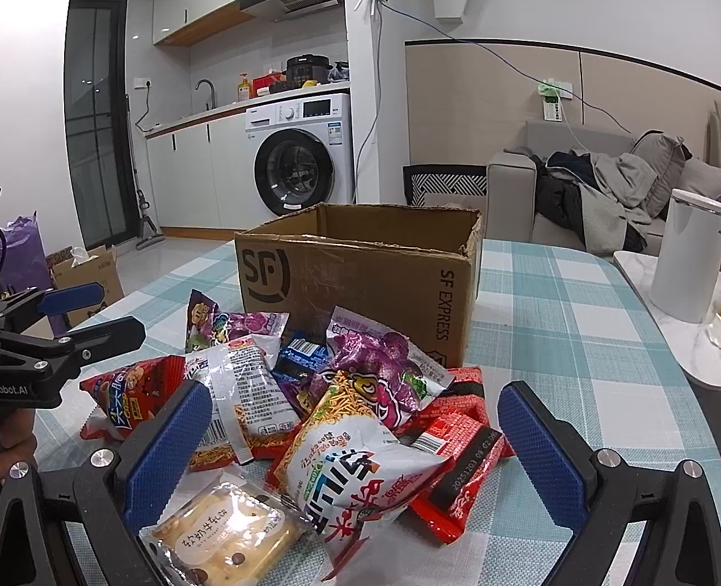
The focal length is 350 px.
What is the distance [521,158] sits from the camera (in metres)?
1.63

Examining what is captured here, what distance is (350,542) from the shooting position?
0.460 feet

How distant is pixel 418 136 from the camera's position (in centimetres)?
246.5

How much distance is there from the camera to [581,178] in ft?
4.67

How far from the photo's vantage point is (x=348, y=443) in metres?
0.15

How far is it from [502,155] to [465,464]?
6.471 ft

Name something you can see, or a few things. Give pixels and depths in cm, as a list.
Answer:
- biscuit pack [220,536]: 14.8 cm
- noodle snack bag [356,463]: 14.2 cm

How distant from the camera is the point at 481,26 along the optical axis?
1.93 meters

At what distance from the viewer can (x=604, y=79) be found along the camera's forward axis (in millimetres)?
1714

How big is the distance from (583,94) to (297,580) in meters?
2.86

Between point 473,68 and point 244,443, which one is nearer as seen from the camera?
point 244,443

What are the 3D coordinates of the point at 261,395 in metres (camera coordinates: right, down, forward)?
(-0.068, 0.071, 0.226)

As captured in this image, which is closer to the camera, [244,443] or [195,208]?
[244,443]

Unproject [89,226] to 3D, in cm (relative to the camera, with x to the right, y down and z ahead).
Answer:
(-240.8, -58.3, 237.2)

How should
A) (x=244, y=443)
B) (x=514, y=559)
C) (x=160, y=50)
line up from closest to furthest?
(x=514, y=559), (x=244, y=443), (x=160, y=50)

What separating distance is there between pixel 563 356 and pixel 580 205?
1249 millimetres

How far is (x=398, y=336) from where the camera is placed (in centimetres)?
25.3
